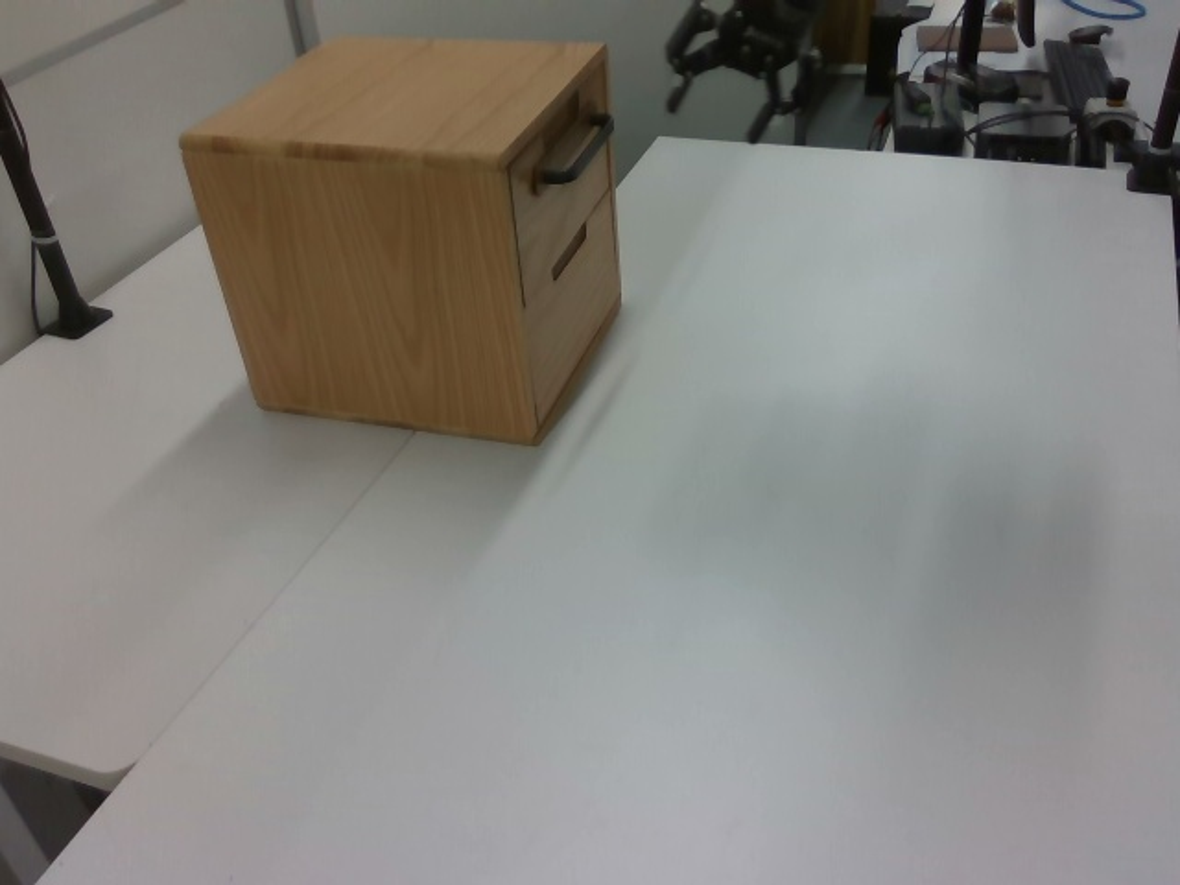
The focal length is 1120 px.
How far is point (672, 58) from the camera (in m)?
1.072
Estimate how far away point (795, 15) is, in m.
1.026
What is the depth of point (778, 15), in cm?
102.5
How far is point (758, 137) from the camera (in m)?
1.137
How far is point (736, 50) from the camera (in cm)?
106.3
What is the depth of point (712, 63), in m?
1.073
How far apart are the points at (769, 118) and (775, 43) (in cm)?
7.8
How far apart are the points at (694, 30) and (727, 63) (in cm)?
4.6
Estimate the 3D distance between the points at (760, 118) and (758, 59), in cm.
6.8
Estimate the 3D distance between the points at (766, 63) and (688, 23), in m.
0.083
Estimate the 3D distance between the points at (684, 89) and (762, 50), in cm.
8.1
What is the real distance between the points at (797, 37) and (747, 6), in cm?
5.6
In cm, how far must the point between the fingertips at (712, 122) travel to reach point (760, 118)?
4.8
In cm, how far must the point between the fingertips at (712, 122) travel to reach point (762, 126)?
5.0
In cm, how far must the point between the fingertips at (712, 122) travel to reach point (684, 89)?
5.4
